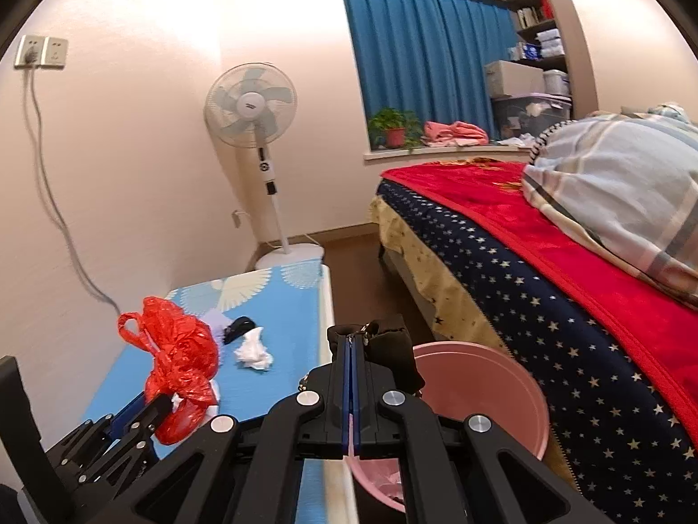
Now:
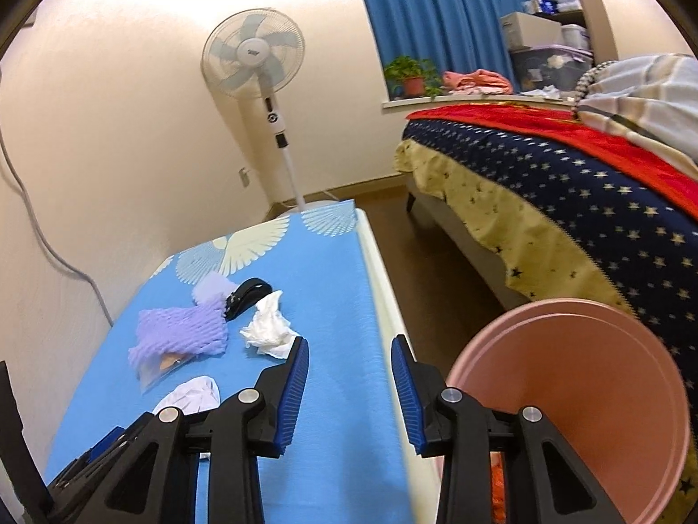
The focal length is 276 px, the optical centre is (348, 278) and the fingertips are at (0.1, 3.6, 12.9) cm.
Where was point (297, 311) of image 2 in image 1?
[272, 341]
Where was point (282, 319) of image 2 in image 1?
[261, 345]
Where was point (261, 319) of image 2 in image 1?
[247, 344]
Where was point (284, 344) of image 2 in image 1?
[262, 361]
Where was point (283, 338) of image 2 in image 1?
[261, 357]
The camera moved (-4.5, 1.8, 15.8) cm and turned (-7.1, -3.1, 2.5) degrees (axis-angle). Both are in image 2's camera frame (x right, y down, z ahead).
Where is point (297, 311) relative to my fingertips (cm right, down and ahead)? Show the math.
Same point in image 1: (272, 341)
Lens distortion: small
Without the rotation = (272, 341) rotated by (7.1, 3.1, -2.5) degrees = (291, 308)
Parallax in x = 291 − 297 = -6 px, too small to triangulate
Depth by eye ≈ 29.9 cm
Right of the camera ≈ -5.7 cm
Down from the camera ≈ 3.7 cm
From the fingertips = (right, down, depth) − fingertips = (-5.7, 3.7, 29.9) − (0.1, 3.6, 12.9) = (-5.8, 0.1, 17.0) cm
Would closing now pinch that exact spot? no
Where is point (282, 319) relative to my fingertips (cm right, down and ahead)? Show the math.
Same point in image 1: (261, 345)
Lens distortion: small
Without the rotation = (261, 345) rotated by (7.1, 3.1, -2.5) degrees = (281, 312)
Parallax in y = 312 − 319 = -7 px, too small to triangulate
Depth by eye ≈ 27.2 cm
Right of the camera ≈ -6.8 cm
Down from the camera ≈ 4.2 cm
From the fingertips = (right, down, depth) − fingertips = (-6.8, 4.2, 27.2) − (0.1, 3.6, 12.9) = (-6.9, 0.6, 14.3) cm
Would closing now pinch that exact spot? no
